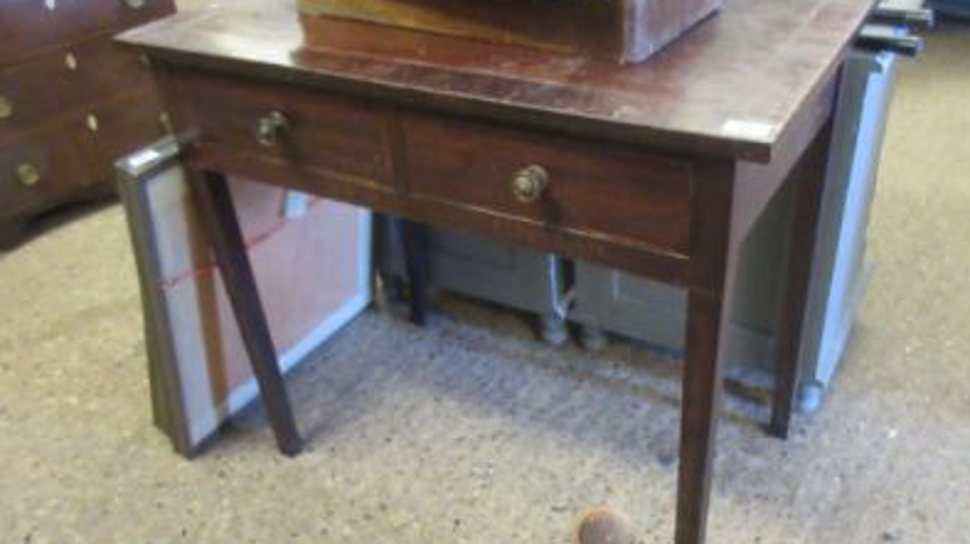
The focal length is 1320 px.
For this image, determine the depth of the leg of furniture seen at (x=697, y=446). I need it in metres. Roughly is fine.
Roughly 1.61 m.
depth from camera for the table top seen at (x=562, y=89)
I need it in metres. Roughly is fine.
The depth is 1.46 m.
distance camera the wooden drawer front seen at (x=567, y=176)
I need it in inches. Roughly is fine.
Maybe 58 in.
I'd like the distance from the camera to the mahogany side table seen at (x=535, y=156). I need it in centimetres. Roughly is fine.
148 cm, roughly.
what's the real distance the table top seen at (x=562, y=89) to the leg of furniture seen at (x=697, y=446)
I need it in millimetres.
Close to 471 mm.
